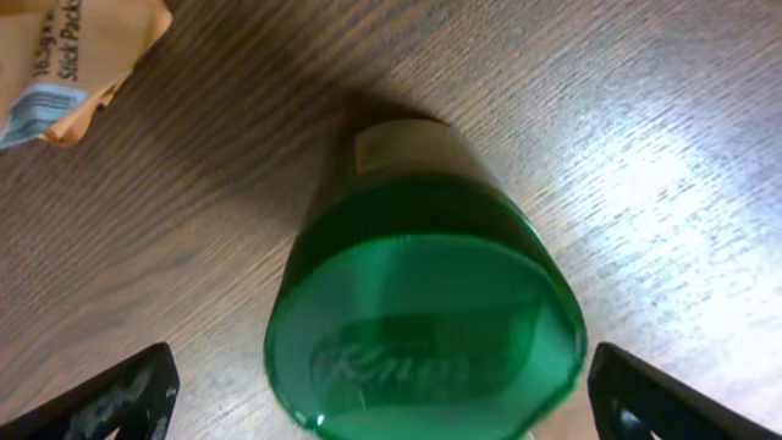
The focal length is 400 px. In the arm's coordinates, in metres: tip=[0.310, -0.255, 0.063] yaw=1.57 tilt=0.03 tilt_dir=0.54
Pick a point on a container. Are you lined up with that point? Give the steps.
Container: at (428, 331)
Where the gripper would land: (386, 364)
Offset right in the image ~ 0.008 m
Offset up in the image ~ 0.020 m
Image right, in the arm's axes = (cos(yaw), sin(yaw)) = (cos(1.57), sin(1.57)) = (0.001, 1.000)
Image up, in the arm's axes = (-sin(yaw), cos(yaw)) = (-1.000, 0.001)
Move = offset right * image right + offset up * image up = 0.008 * (0.001, 1.000) + 0.020 * (-1.000, 0.001) = (-0.020, 0.008) m
Goal = tip + move = (0.310, -0.255) + (-0.020, 0.008) = (0.290, -0.247) m
Distance to move = sqrt((-0.020)**2 + 0.008**2) = 0.022 m
Lined up (within 0.02 m)? 0.022 >= 0.02, so no
